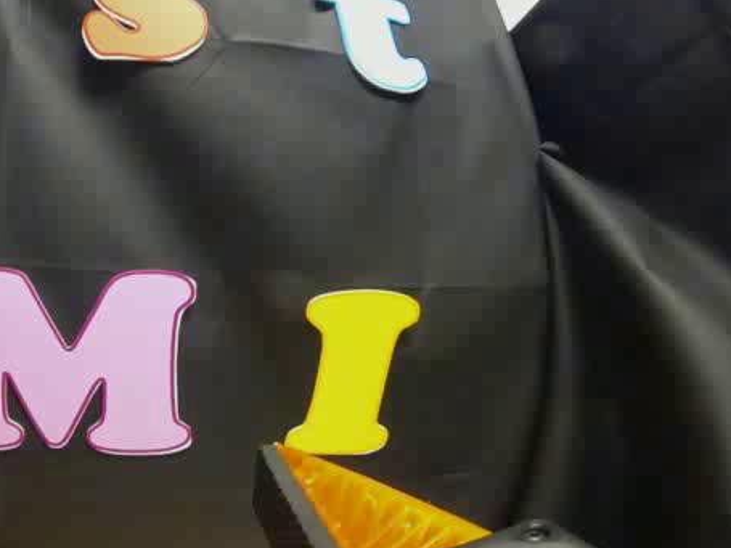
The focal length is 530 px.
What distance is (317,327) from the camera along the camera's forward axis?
29.82 inches

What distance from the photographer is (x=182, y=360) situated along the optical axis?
0.680 metres

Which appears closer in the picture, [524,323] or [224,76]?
[224,76]

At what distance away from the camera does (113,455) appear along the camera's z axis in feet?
2.091

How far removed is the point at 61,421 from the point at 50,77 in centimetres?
57.9

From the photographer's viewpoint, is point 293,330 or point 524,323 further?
point 524,323

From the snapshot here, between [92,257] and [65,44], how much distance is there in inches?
15.11

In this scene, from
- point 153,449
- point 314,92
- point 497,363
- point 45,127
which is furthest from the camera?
point 497,363

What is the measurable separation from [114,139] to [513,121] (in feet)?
2.402

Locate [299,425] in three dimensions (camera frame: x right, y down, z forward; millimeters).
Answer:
(-83, 256, 755)

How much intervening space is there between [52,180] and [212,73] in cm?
30.6

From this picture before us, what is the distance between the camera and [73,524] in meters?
0.621

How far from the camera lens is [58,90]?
60.2cm

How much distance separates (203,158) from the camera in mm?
686

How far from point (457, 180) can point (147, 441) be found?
0.670 m

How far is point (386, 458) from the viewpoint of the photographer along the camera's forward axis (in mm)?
819

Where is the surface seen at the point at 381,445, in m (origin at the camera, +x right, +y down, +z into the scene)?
(0.049, 0.311, 0.815)

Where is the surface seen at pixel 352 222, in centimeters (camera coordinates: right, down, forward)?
(-1.9, -8.6, 78.2)

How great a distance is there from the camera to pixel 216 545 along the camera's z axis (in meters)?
0.718

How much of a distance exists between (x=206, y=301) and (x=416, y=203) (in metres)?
0.375

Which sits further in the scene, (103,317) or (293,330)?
(293,330)

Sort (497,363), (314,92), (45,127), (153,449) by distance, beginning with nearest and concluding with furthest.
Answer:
(45,127), (153,449), (314,92), (497,363)

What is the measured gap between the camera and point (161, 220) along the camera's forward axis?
0.672 meters
